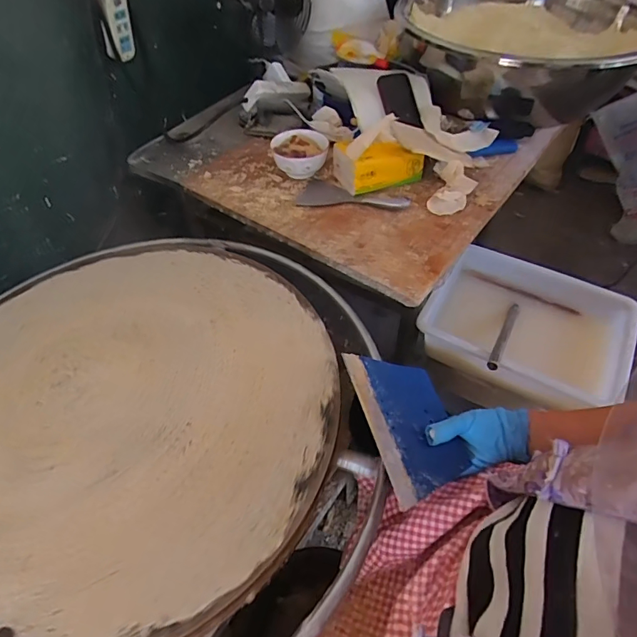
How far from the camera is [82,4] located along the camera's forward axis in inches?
35.16

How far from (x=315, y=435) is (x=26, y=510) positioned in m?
0.330

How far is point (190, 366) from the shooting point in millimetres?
611

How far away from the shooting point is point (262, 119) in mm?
1084

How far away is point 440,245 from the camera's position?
2.525 ft

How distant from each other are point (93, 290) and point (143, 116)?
630 millimetres

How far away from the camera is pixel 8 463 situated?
528mm

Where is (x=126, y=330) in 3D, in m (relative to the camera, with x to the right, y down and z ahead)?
(-0.285, 0.018, 0.660)

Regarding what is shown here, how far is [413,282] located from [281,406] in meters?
0.309

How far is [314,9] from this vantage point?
1.256m

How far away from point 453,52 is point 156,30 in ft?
2.369

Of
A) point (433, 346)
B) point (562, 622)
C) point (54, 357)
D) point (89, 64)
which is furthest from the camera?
point (89, 64)

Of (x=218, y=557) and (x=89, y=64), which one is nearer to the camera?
(x=218, y=557)

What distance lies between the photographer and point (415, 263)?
2.471ft

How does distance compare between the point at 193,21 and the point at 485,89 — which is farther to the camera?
the point at 193,21

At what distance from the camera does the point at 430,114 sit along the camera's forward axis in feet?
3.203

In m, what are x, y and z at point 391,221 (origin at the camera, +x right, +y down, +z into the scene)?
(0.136, -0.181, 0.829)

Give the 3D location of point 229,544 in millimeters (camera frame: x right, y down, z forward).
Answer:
(-93, 236, 465)

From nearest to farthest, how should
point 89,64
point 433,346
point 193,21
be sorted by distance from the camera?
point 433,346
point 89,64
point 193,21

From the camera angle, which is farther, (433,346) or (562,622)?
(433,346)

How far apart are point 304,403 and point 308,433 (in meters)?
0.044

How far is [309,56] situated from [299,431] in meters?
1.154

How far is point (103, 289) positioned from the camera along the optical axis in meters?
0.714
